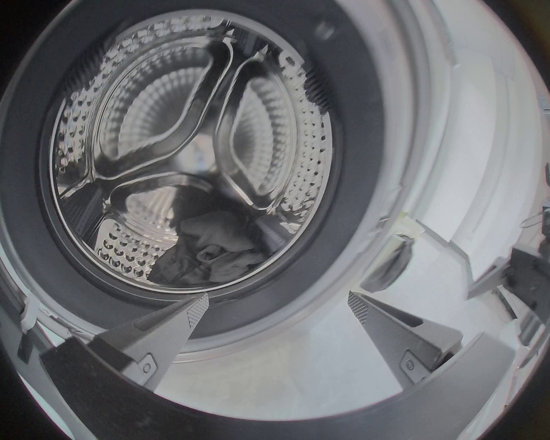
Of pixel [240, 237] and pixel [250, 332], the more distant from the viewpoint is pixel [240, 237].
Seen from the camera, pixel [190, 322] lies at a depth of 74 millimeters.
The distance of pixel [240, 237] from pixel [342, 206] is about 172 millimeters.
